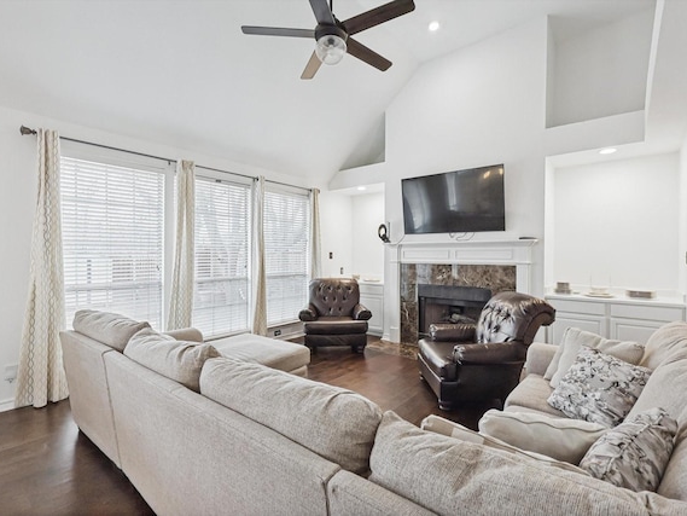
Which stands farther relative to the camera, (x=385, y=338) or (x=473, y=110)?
(x=385, y=338)

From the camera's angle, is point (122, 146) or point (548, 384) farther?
point (122, 146)

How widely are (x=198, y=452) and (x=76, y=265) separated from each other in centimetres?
303

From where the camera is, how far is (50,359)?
308 centimetres

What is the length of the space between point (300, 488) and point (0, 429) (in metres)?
3.10

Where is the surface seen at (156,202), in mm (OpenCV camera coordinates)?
(-2137, -638, 3914)

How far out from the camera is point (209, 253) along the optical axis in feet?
14.5

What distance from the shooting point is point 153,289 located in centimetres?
391

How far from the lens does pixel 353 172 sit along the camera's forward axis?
18.7 ft

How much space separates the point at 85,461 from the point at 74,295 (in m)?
1.75

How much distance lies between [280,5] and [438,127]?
2489mm

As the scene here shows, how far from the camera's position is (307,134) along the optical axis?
15.9 feet

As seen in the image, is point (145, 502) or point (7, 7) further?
point (7, 7)

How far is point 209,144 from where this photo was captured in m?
4.25

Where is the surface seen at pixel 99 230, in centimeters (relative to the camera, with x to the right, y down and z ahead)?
(-247, -28, 349)

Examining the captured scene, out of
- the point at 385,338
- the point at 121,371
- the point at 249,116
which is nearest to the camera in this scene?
the point at 121,371

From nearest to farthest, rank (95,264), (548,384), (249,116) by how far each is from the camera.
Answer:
(548,384) < (95,264) < (249,116)

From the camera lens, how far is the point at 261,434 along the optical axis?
1.03m

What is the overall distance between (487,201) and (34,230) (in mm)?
4706

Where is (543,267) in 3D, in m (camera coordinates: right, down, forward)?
(2.32, 0.11, 3.87)

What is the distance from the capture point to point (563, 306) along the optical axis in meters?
3.83

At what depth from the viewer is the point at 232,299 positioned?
185 inches

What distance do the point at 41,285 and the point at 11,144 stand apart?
1250 mm
